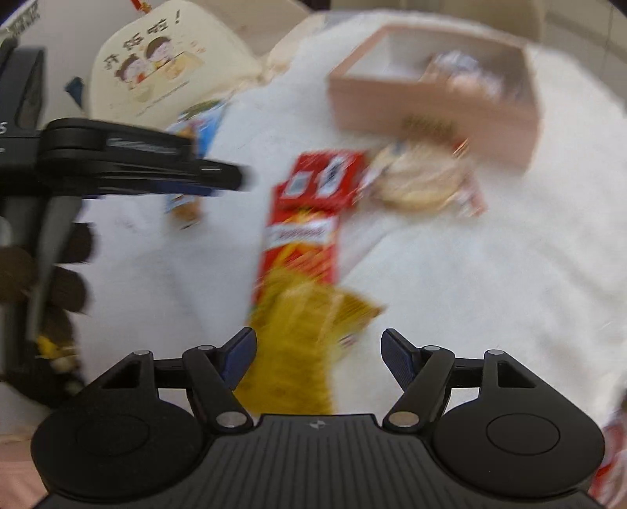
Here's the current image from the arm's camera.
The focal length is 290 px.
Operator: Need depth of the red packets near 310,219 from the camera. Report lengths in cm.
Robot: ~22.7 cm
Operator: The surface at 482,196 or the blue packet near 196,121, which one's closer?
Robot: The surface at 482,196
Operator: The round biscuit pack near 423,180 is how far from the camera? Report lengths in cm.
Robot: ~21.0 cm
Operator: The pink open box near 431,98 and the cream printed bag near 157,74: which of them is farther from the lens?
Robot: The cream printed bag
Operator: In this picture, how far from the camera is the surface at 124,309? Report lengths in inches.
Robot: ~9.8 in
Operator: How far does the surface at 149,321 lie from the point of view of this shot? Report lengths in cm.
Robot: ~23.3 cm
